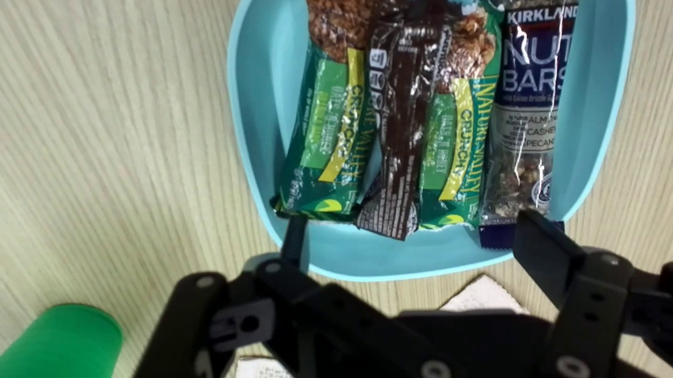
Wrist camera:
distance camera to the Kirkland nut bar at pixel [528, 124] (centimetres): 19
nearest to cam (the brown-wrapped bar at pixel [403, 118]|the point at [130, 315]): brown-wrapped bar at pixel [403, 118]
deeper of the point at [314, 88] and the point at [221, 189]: point at [221, 189]
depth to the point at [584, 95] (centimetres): 20
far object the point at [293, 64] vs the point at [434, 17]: point at [293, 64]
